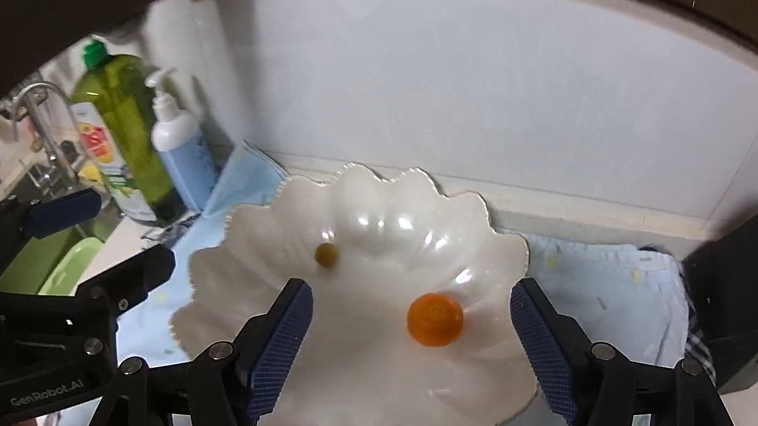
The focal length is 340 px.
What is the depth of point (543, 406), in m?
0.22
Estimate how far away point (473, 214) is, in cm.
30.1
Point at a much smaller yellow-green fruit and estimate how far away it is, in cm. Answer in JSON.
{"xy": [326, 254], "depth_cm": 31.4}
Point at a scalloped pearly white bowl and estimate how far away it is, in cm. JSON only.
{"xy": [352, 416], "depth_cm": 21.1}
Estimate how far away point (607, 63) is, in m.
0.23
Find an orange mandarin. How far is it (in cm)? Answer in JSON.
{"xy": [434, 318], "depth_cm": 24.7}
